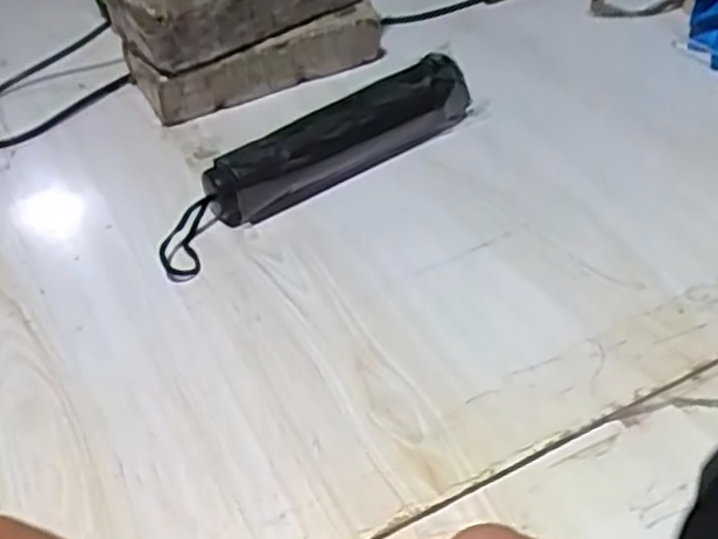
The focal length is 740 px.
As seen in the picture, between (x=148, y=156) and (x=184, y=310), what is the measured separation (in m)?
0.190

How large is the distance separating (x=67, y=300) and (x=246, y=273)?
0.126 meters

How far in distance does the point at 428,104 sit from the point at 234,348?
0.275 metres

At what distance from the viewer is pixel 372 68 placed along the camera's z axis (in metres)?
0.729

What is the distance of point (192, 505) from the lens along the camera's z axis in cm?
38.8

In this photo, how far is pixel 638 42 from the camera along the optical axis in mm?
743

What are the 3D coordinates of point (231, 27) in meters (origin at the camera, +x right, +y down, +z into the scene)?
(-0.109, -0.207, 0.632)

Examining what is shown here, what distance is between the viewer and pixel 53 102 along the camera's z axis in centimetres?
72.2

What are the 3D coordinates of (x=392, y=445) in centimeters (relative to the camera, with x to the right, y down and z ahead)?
(1.8, 9.7, 41.2)

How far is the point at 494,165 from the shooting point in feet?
1.880

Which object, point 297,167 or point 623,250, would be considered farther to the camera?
point 297,167

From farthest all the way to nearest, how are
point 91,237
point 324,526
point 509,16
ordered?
1. point 509,16
2. point 91,237
3. point 324,526

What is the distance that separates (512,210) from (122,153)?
33.2cm

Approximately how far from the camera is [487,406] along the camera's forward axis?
42.9 cm

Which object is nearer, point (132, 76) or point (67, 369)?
point (67, 369)

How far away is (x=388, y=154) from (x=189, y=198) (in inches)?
6.66

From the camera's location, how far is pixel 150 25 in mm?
618

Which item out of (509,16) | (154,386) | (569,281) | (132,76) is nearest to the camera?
(154,386)

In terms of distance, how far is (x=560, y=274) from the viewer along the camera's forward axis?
494 mm

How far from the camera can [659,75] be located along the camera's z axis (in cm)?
69.0

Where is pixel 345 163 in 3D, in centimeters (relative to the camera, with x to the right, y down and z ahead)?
(-1.1, -8.4, 59.0)

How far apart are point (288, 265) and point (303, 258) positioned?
0.012 m

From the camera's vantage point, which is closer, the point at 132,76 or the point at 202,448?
the point at 202,448
